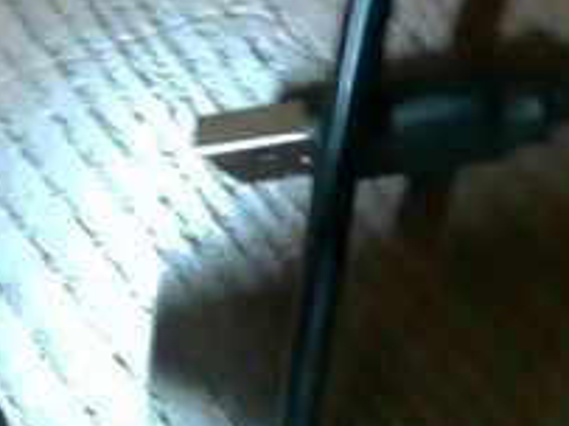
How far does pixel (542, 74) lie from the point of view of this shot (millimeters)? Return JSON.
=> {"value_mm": 92}
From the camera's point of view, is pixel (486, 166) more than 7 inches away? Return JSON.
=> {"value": false}
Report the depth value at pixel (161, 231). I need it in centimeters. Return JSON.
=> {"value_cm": 11.0}
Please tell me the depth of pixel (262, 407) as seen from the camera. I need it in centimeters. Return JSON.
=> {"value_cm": 11.1}
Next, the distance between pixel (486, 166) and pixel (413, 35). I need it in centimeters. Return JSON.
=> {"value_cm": 1.6}
